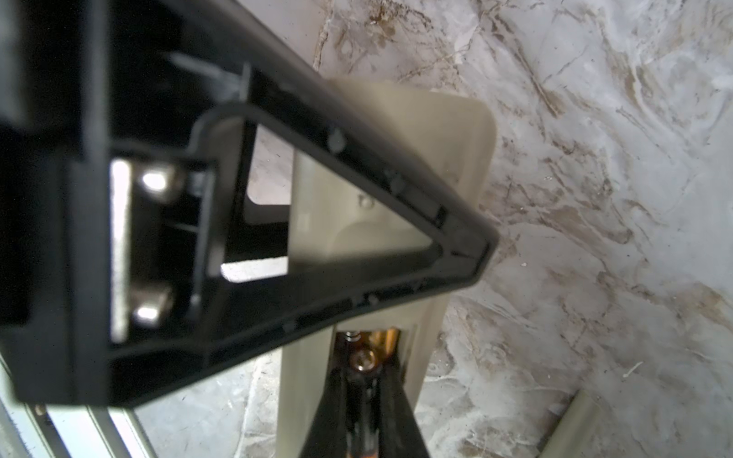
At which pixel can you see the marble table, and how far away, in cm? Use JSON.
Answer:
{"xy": [643, 175], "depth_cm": 22.4}

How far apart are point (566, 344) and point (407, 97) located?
0.233 meters

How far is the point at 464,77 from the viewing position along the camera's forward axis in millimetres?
205

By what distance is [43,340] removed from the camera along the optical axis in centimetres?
4.5

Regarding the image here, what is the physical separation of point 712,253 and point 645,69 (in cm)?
13.8

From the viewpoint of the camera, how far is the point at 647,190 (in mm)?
225

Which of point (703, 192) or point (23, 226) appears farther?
point (703, 192)

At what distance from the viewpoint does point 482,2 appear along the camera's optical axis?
203 mm

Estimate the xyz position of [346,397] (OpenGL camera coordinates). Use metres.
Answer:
(-0.005, -0.043, -0.088)

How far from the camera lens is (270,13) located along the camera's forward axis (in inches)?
7.43

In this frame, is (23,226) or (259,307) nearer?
(23,226)

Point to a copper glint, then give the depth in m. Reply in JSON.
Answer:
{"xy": [389, 340], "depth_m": 0.090}

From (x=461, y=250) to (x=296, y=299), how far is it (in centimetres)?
3.8

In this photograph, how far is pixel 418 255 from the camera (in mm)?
73

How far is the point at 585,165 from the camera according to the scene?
0.717 ft

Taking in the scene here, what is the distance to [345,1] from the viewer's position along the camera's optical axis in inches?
7.61

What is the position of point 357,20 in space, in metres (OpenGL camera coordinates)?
(-0.006, 0.129, -0.195)

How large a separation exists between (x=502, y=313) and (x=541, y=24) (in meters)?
0.190

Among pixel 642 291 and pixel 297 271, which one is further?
pixel 642 291

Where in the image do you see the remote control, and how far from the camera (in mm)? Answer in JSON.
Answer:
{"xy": [458, 146], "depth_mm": 68}
